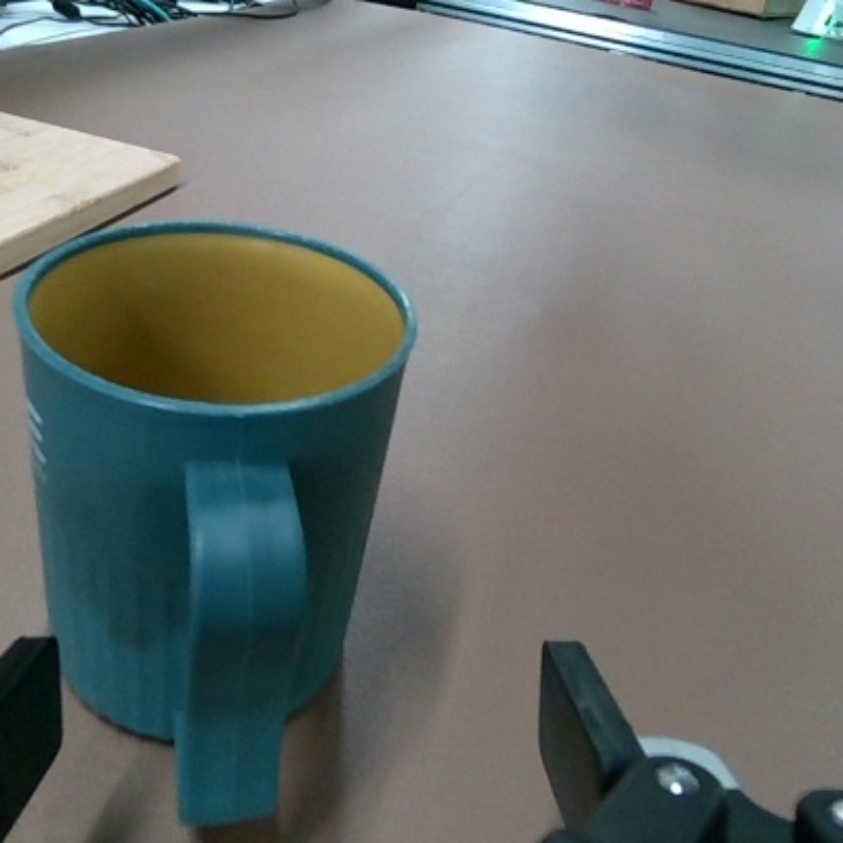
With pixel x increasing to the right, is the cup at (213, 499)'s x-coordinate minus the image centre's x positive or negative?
negative
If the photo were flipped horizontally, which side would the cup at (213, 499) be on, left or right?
right
